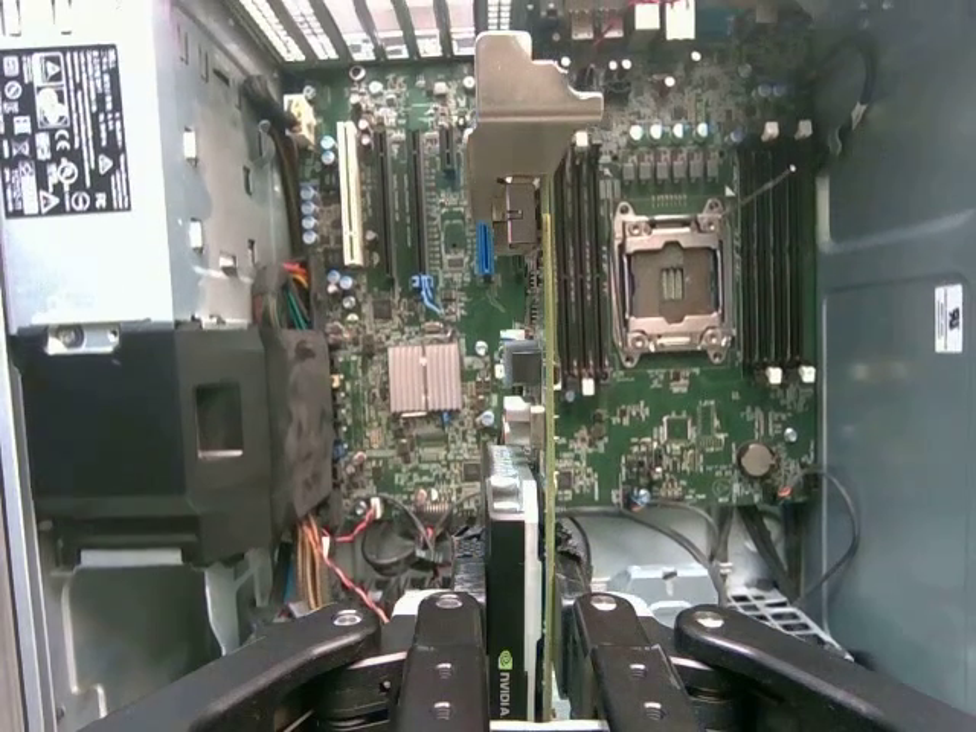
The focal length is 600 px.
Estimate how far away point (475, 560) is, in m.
0.14
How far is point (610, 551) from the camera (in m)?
0.40
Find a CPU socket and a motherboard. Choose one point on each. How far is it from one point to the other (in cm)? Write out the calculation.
CPU socket: pixel (673, 270), depth ≈ 37.4 cm
Motherboard: pixel (682, 197), depth ≈ 37.3 cm
Difference across the image ≈ 4.6 cm
Depth difference = 37.4 − 37.3 = 0.1 cm
Total distance = √(difference across the image² + depth difference²) = √(4.6² + 0.1²) = 4.6 cm
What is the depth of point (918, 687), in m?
0.30
